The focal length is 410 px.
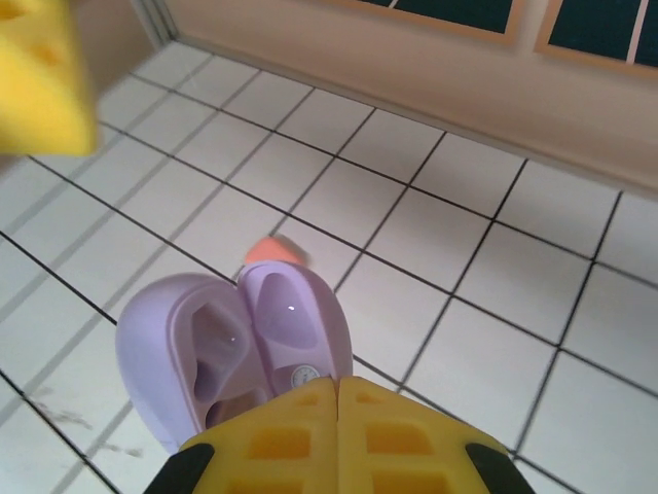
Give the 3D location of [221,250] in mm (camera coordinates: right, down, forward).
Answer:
(-118, -1, 448)

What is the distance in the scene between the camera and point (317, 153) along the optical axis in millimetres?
507

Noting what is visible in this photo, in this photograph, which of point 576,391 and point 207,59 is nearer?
point 576,391

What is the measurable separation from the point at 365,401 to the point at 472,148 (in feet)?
1.508

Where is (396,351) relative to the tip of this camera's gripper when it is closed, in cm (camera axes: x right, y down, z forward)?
(5.9, 5.6, 27.3)

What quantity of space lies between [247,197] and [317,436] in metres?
0.440

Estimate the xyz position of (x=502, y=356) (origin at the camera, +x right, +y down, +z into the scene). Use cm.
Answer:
(15.1, 9.2, 35.3)

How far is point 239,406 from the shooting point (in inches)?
3.65

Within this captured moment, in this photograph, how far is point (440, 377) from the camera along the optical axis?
350 mm

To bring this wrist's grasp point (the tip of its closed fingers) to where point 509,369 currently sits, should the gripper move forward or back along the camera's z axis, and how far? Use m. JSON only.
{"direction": "forward", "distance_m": 0.253}

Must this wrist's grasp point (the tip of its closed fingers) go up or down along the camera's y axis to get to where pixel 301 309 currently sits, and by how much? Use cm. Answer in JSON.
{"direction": "up", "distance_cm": 2.2}

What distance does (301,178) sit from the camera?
49.0 centimetres

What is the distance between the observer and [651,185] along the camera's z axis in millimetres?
423

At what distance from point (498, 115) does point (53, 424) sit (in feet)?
1.856

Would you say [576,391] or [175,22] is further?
[175,22]

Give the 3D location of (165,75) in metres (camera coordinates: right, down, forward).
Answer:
(-0.259, -0.278, 0.638)

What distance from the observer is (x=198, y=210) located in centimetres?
48.3

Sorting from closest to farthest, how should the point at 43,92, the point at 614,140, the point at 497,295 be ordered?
the point at 43,92 → the point at 497,295 → the point at 614,140

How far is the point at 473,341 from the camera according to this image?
14.29 inches

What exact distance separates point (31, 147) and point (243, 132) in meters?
0.473

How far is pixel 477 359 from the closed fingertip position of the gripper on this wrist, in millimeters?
297

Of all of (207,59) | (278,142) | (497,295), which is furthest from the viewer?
(207,59)

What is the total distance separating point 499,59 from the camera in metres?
0.430

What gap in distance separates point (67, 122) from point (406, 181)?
411 millimetres

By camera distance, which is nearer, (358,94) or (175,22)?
(358,94)

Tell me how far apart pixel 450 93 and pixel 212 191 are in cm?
31.6

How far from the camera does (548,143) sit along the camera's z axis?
18.32 inches
